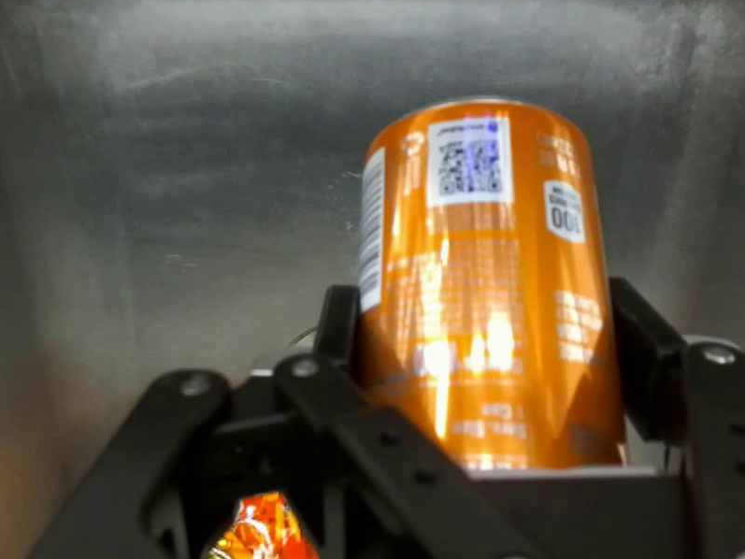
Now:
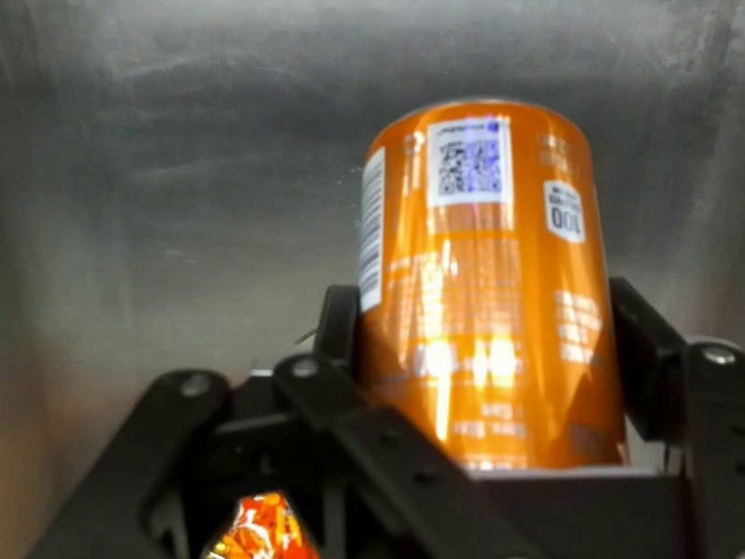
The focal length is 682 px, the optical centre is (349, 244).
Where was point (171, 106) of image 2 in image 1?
[170, 116]
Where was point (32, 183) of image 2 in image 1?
[38, 191]
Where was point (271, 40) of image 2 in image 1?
[264, 52]
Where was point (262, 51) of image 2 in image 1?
[256, 63]
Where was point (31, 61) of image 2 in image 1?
[37, 75]
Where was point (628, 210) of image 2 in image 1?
[606, 209]
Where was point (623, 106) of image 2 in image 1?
[598, 109]
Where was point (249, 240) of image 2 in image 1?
[245, 244]
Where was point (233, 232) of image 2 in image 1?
[230, 236]
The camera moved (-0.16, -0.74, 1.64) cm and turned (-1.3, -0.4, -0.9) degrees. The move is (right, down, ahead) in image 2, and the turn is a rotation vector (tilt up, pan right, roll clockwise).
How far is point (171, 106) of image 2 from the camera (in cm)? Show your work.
Match in image 1: (170, 116)
Lens distortion: small
With the camera's turn undone = (170, 116) rotated by (1.3, 0.4, 0.9) degrees = (176, 97)
Parallax in y = 97 - 106 = -9 px, too small to triangulate
Depth ~ 31.9 cm
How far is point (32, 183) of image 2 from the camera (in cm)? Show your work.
Match in image 1: (38, 191)
Lens distortion: small
With the camera's turn undone = (38, 191) rotated by (1.3, 0.4, 0.9) degrees = (44, 171)
Parallax in x = 44 - 32 = 12 px
Pixels from centre = 44 - 349 = -305 px
Depth = (focal length * move right - pixels from centre * move ahead) / parallax = (682 * (-0.16) - (-305) * 1.64) / 12 = (-109.12 - (-500.2)) / 12 = 391.08 / 12 = 32.6 cm
